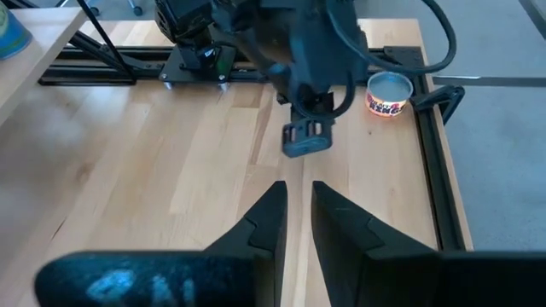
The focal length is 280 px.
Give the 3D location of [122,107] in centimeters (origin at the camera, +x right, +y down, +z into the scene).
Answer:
(-26.9, -7.6, 48.8)

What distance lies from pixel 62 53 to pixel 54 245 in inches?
15.76

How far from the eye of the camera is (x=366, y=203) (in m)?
0.347

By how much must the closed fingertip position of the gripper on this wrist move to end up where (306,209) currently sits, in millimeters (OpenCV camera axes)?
(31, 56, 241)

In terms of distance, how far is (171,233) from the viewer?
0.351 metres

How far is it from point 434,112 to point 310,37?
0.289 m

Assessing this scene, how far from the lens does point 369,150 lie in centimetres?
39.0

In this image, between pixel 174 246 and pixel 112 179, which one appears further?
pixel 112 179

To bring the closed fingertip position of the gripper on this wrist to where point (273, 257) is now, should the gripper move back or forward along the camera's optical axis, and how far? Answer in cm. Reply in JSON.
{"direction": "back", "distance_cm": 5.0}

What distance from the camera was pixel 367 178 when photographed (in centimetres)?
36.6

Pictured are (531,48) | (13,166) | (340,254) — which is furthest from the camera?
(531,48)

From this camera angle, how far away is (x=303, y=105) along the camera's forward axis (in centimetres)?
30.1

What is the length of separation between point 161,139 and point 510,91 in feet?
6.080

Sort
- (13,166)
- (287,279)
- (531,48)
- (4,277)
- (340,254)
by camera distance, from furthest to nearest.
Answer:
(531,48) > (13,166) > (4,277) > (287,279) > (340,254)

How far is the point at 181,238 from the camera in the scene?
0.346m

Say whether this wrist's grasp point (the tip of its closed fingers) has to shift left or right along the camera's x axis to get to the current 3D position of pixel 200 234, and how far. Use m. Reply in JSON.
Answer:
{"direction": "left", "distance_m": 0.103}

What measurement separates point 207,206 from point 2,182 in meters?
0.335

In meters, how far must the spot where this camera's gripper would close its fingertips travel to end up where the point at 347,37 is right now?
0.148

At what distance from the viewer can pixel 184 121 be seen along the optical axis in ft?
1.497

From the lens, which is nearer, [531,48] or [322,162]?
[322,162]

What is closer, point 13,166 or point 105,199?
point 105,199

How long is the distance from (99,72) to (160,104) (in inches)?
6.13

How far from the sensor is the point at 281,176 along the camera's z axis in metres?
0.381

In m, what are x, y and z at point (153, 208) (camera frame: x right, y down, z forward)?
(-0.164, 0.078, 0.373)

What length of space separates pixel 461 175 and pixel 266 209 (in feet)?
4.779

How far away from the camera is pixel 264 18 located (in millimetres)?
225

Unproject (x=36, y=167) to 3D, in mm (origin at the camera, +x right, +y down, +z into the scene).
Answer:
(-376, 27, 432)
